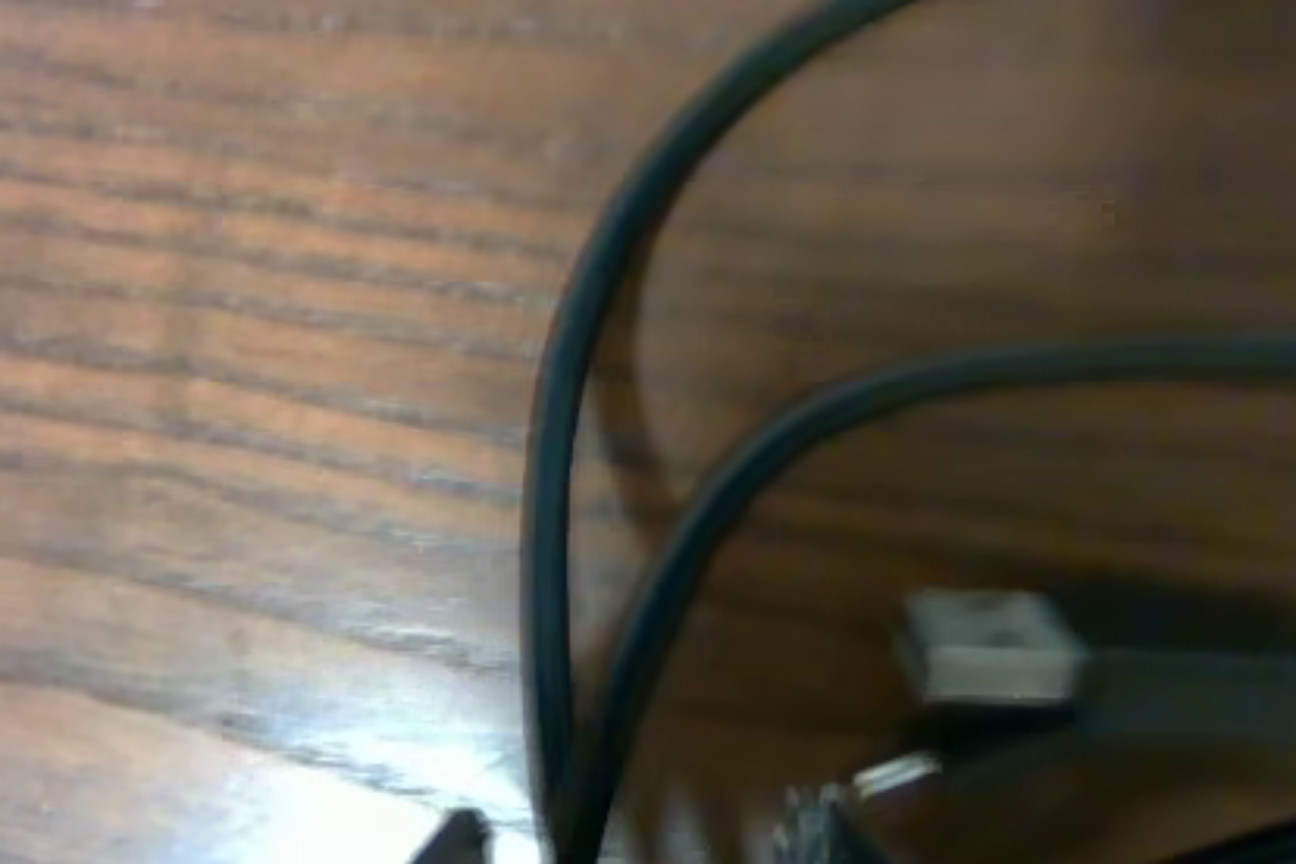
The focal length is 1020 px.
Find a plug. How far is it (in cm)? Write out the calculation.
Pixel: (993, 646)
Edges: (1122, 586), (1122, 734)
Span in the image = 734 - 586 = 148 px
Real span: about 1.5 cm
Depth = focal length * real span / span in the image = 1020 * 1.5 / 148 = 10.3 cm
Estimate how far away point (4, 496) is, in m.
0.117
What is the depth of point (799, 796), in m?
0.108
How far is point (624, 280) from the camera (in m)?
0.106
